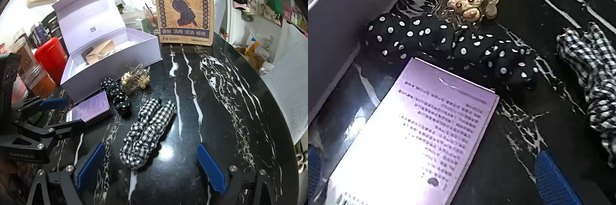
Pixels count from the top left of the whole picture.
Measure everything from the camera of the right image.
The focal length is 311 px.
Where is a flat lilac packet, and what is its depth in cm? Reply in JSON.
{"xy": [414, 156], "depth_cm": 13.2}
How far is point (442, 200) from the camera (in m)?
0.12
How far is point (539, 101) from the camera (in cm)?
17.1
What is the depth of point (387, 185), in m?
0.12
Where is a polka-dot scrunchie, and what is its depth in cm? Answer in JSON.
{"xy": [451, 49], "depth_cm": 16.1}
